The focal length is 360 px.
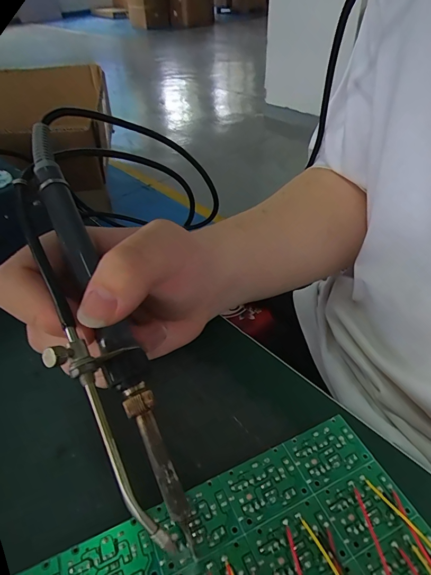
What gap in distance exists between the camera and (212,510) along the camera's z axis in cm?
15.8

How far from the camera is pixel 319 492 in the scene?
0.164 metres

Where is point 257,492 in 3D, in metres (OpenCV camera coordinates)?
(0.019, 0.092, 0.164)

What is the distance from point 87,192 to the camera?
1.362ft

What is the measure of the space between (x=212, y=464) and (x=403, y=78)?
26.8 cm

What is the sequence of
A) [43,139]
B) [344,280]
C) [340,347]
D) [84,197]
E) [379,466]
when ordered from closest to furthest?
[379,466]
[43,139]
[340,347]
[344,280]
[84,197]

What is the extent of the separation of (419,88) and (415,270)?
0.386ft

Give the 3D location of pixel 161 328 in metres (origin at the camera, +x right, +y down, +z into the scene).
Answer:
(-0.030, 0.022, 0.199)

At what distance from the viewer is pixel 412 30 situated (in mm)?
229

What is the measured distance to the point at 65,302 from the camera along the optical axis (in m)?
0.160

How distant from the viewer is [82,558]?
0.475 feet

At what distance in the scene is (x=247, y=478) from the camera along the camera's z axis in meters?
0.168

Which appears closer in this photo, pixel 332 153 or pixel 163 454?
pixel 163 454

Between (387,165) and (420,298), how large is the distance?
0.098 meters

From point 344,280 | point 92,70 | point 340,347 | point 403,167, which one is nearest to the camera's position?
point 403,167

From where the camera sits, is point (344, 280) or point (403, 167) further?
point (344, 280)

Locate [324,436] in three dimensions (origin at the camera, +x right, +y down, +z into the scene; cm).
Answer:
(5.5, 7.4, 18.3)

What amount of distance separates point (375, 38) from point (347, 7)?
0.187 ft

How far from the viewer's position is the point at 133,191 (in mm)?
468

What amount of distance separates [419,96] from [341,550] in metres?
0.256

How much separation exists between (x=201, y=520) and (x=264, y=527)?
2.7 cm

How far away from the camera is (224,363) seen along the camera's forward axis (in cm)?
23.4

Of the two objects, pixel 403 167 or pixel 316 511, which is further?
pixel 403 167
